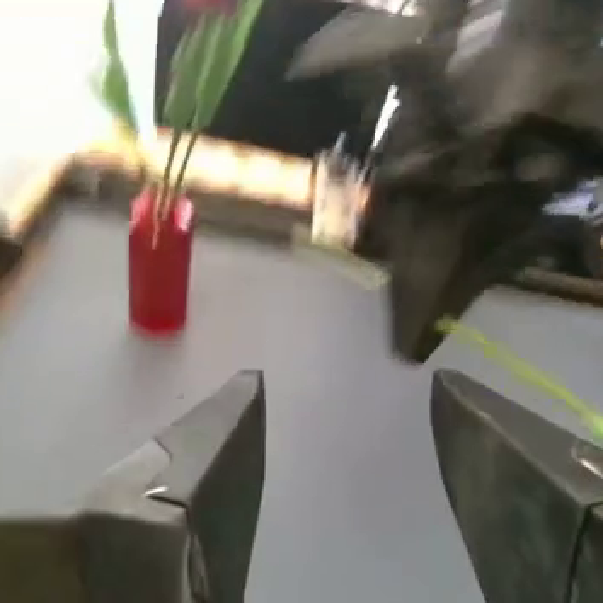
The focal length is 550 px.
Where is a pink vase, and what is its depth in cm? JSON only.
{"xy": [162, 242], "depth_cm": 43.7}
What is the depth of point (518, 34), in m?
0.215
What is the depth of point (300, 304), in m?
0.569
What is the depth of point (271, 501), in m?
0.405
